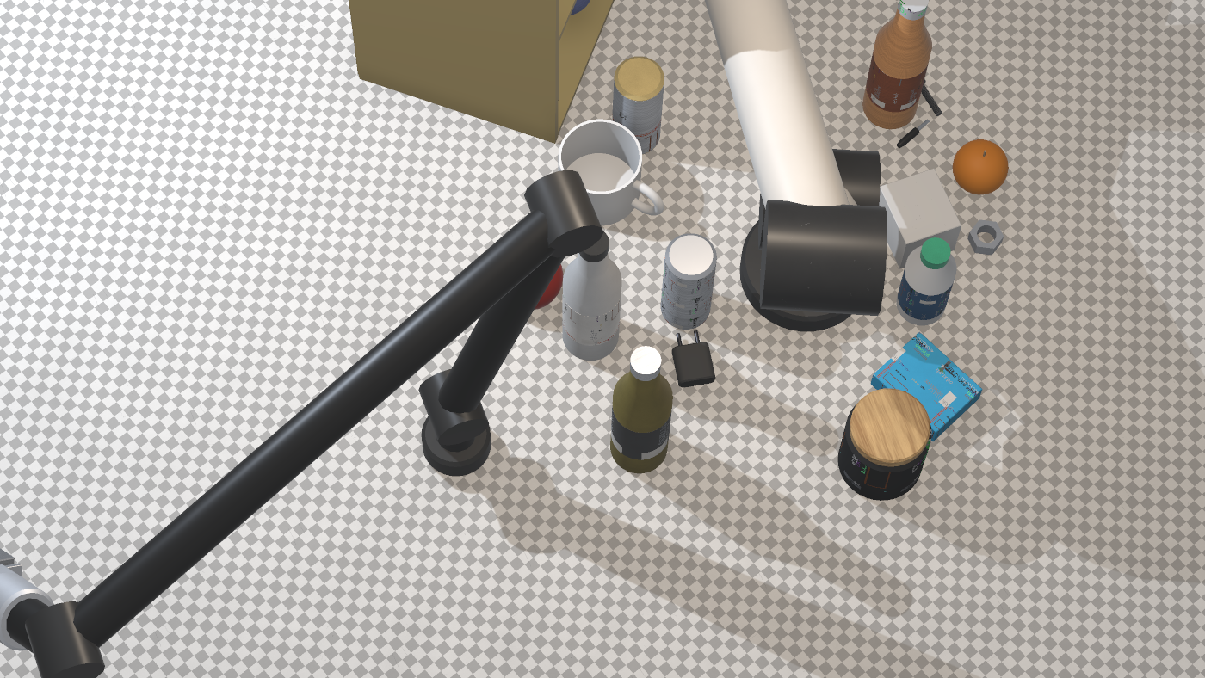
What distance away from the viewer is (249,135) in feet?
10.342

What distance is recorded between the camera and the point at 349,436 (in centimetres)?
301.5

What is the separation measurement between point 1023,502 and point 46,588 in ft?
3.304

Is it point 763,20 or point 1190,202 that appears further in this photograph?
point 1190,202

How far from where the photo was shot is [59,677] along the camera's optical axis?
2484mm

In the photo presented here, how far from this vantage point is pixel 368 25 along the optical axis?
306.1 cm

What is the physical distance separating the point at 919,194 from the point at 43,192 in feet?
3.087

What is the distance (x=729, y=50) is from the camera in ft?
9.614

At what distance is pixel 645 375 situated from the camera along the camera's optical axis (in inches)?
110.25

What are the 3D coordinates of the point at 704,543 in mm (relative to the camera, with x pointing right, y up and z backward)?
(105, -210, -2975)

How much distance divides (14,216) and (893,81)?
953mm

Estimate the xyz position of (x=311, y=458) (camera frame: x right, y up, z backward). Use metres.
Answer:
(-0.256, -0.105, -2.538)

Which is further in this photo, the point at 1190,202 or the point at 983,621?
the point at 1190,202

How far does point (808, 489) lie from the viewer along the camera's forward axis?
3.000 metres

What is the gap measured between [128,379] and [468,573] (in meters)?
0.419

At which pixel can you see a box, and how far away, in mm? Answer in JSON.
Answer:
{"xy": [917, 213], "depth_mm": 3059}

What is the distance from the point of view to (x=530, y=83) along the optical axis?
3.049 meters
